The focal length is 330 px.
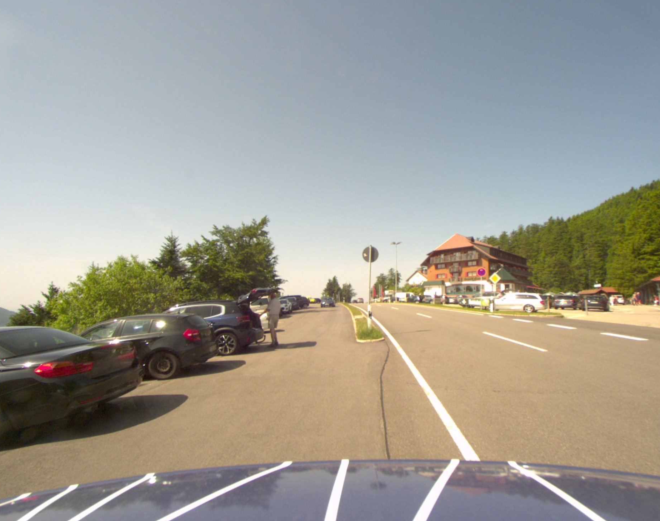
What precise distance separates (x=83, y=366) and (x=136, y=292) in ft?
74.4

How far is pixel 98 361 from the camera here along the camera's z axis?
169 inches

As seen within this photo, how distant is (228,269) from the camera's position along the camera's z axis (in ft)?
95.9

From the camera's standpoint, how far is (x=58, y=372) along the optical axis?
12.7ft

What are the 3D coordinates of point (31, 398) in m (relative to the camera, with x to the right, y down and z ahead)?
(-3.24, 1.50, 3.54)

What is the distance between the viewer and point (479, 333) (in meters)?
11.7

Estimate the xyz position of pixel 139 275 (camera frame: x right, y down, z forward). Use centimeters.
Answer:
(-1366, 120, 2408)

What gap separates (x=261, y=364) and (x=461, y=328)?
29.8 ft

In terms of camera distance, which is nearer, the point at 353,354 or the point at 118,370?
the point at 118,370

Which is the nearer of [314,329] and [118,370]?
[118,370]

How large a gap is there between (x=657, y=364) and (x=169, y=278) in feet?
86.5

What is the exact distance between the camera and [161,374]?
260 inches

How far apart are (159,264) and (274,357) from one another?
76.8 feet

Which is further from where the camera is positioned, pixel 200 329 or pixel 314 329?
pixel 314 329

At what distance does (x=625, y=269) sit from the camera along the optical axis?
5694cm

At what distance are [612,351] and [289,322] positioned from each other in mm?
18187

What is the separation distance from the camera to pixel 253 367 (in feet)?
26.6

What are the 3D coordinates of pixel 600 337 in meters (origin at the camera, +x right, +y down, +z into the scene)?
(8.75, 2.47, 9.88)

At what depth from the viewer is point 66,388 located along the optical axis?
12.8 ft

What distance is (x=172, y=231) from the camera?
29.9m

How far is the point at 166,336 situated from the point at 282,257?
3428cm

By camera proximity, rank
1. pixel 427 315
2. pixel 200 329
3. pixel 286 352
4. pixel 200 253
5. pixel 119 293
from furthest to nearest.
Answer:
pixel 200 253 → pixel 119 293 → pixel 427 315 → pixel 286 352 → pixel 200 329

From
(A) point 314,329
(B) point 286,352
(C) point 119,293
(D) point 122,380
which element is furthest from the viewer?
(C) point 119,293
